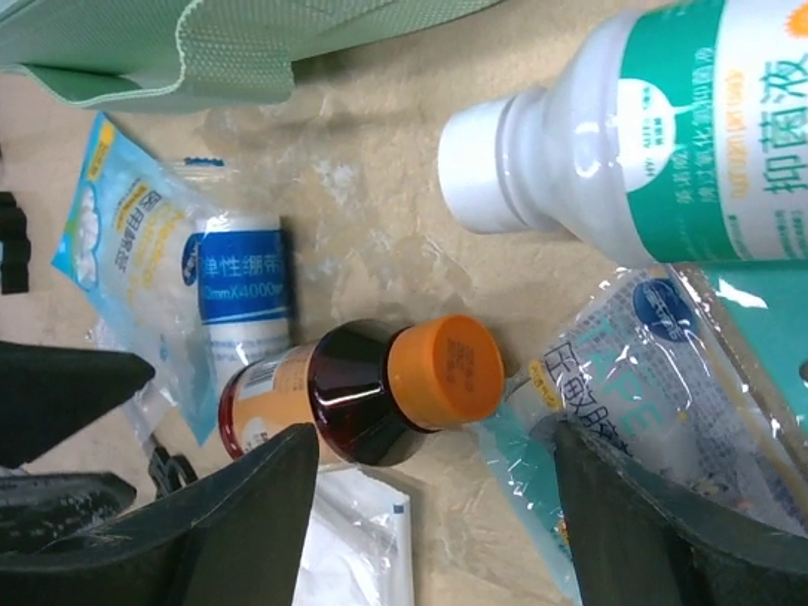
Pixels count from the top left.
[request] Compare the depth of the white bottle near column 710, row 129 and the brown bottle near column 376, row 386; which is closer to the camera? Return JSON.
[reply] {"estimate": "white bottle"}
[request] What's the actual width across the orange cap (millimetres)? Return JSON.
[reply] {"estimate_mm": 30}
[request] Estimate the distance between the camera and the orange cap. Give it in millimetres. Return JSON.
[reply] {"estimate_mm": 138}
